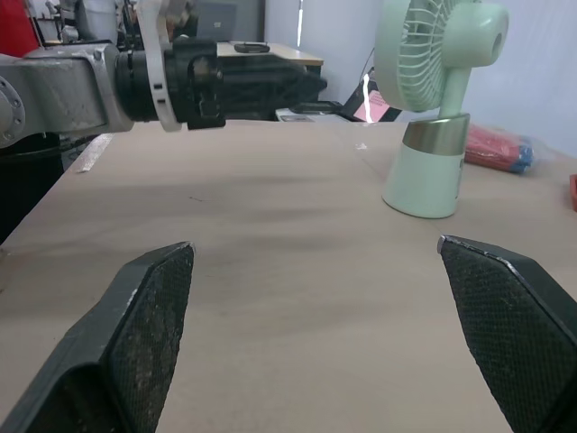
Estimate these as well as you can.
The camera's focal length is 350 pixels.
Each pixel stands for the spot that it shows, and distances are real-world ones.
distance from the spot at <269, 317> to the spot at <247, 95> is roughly 15 centimetres
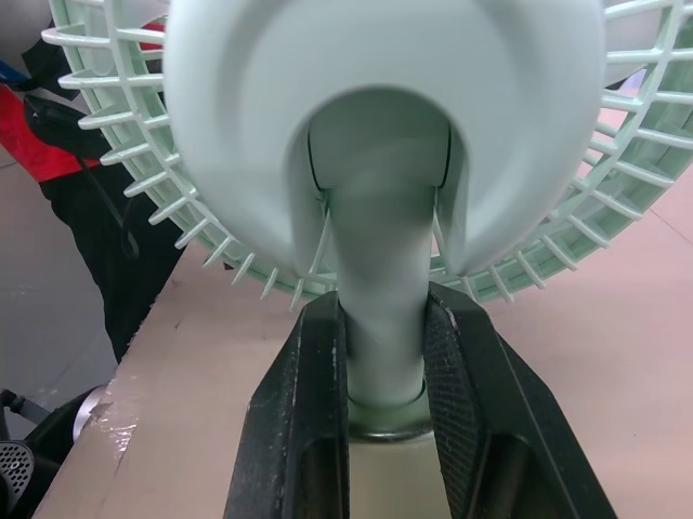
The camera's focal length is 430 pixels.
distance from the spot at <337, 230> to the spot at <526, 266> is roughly 5 centimetres
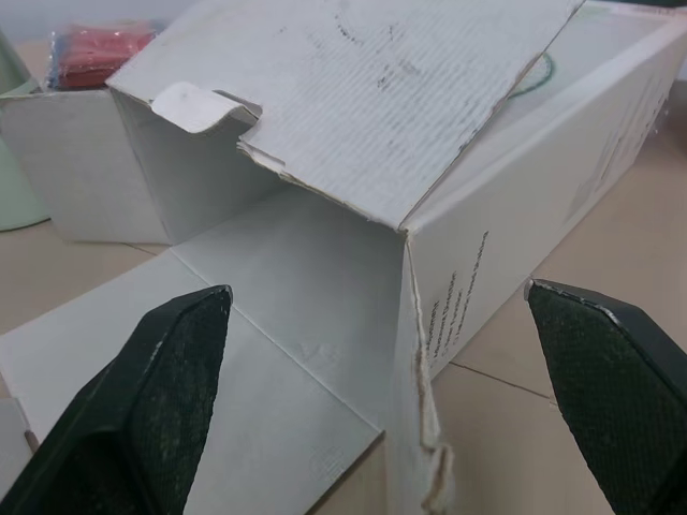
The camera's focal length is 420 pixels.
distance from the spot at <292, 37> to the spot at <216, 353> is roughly 11 centimetres
